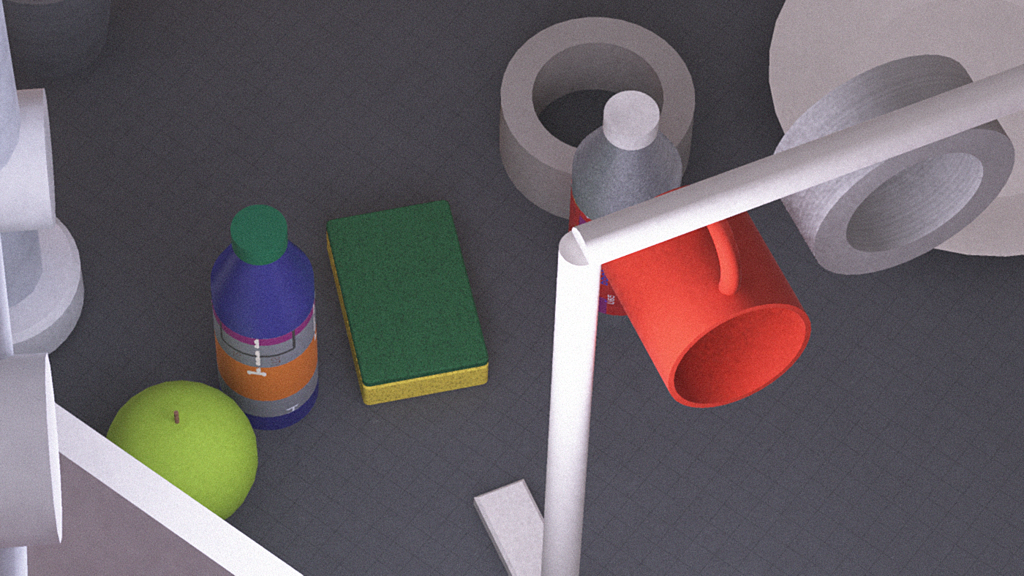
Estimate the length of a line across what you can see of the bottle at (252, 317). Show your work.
Real span ≈ 5.5 cm
Edge pixels: (213, 320), (315, 314)
Span in pixels = sqrt((315 - 213)^2 + (320 - 314)^2) = 102 px
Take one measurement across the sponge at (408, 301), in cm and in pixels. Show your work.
Real span ≈ 7.4 cm
Edge pixels: (343, 316), (469, 287)
Span in pixels = sqrt((469 - 343)^2 + (316 - 287)^2) = 129 px
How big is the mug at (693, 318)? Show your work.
Real span ≈ 7.5 cm
Edge pixels: (644, 346), (781, 271)
Span in pixels = sqrt((781 - 644)^2 + (346 - 271)^2) = 156 px
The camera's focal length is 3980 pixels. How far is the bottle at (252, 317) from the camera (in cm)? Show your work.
Distance from the camera = focal length * real span / span in pixels = 3980 * 5.5 / 102 = 214.6 cm
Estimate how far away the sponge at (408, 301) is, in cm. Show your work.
Distance from the camera = focal length * real span / span in pixels = 3980 * 7.4 / 129 = 228.3 cm
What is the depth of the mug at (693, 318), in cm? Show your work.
Distance from the camera = focal length * real span / span in pixels = 3980 * 7.5 / 156 = 191.3 cm
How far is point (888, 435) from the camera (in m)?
2.235
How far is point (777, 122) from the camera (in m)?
2.345
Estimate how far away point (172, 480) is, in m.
2.135
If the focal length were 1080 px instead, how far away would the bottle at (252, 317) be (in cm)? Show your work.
Distance from the camera = focal length * real span / span in pixels = 1080 * 5.5 / 102 = 58.2 cm
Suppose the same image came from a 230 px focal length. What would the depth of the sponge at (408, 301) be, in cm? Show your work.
Distance from the camera = focal length * real span / span in pixels = 230 * 7.4 / 129 = 13.2 cm
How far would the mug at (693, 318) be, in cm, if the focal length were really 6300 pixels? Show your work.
Distance from the camera = focal length * real span / span in pixels = 6300 * 7.5 / 156 = 302.9 cm
